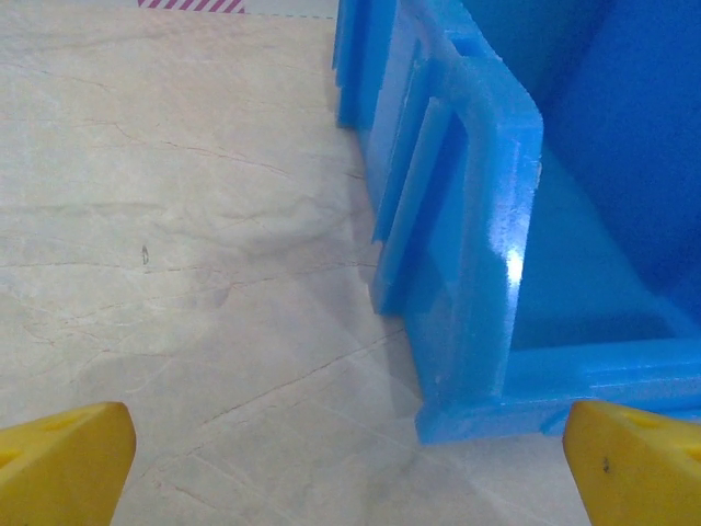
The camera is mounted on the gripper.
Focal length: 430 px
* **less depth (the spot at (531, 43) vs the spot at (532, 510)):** spot at (532, 510)
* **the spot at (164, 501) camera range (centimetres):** 13.1
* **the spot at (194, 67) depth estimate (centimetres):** 29.3
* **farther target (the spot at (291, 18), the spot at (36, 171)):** spot at (291, 18)
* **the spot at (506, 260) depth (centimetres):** 9.6
